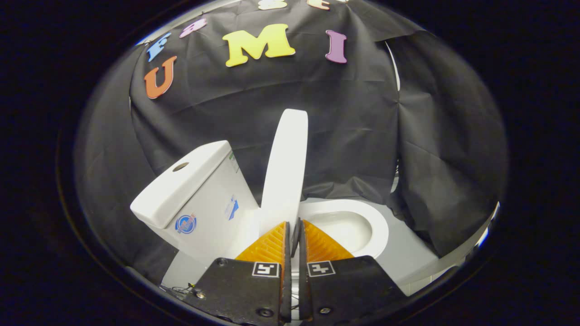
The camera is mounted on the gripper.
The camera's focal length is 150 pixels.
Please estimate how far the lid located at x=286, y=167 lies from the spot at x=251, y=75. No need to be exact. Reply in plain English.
They're about 79 cm apart.
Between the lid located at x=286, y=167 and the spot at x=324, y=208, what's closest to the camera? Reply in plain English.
The lid located at x=286, y=167 sits closer.
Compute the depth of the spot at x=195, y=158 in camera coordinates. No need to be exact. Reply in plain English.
The camera is 31 cm from the spot at x=195, y=158.
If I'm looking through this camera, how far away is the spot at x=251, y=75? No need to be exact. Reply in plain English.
Its depth is about 64 cm.
